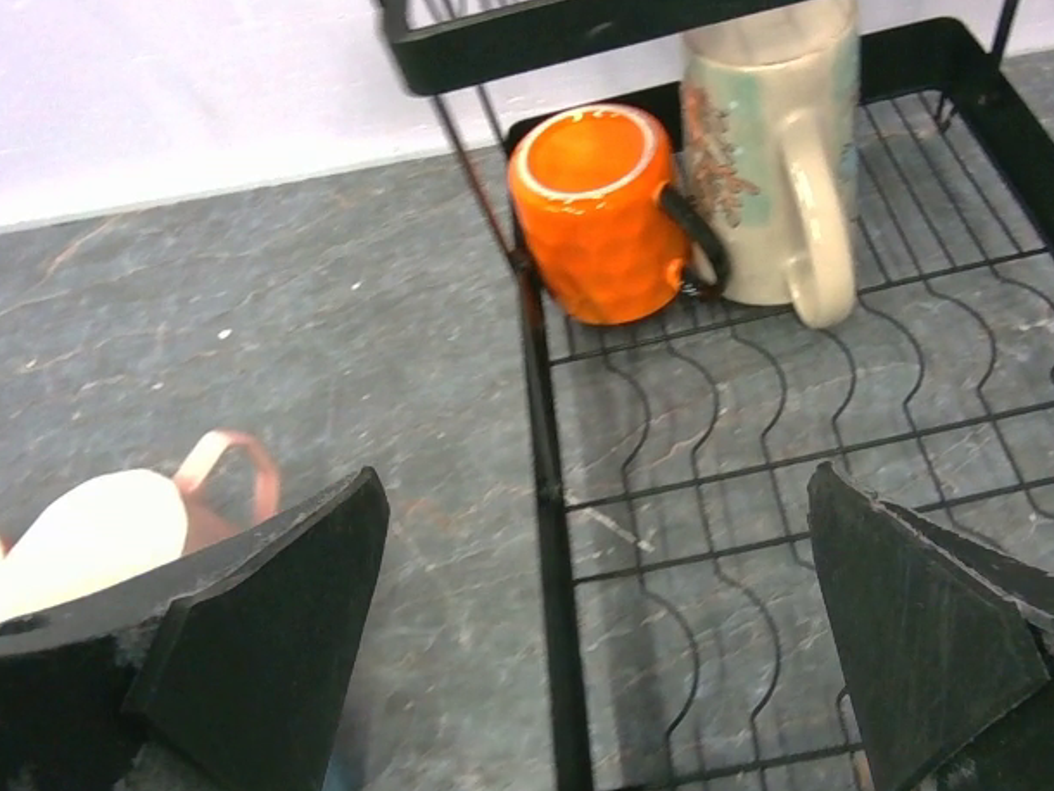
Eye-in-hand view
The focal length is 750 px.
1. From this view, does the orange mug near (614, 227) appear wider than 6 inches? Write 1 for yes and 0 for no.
0
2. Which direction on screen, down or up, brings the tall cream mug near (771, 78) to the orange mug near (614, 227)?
down
